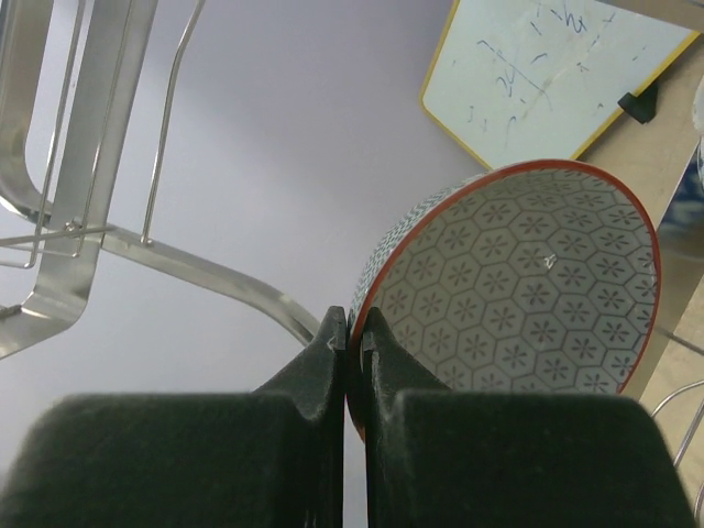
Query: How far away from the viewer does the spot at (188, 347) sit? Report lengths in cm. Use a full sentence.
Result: The spot at (188, 347) appears at a camera distance of 67.8 cm.
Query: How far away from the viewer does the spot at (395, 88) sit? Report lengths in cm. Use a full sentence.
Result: The spot at (395, 88) appears at a camera distance of 60.8 cm.
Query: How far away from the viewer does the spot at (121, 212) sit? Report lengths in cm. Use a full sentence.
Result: The spot at (121, 212) appears at a camera distance of 64.4 cm.
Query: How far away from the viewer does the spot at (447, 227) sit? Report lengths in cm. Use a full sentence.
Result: The spot at (447, 227) appears at a camera distance of 15.9 cm.
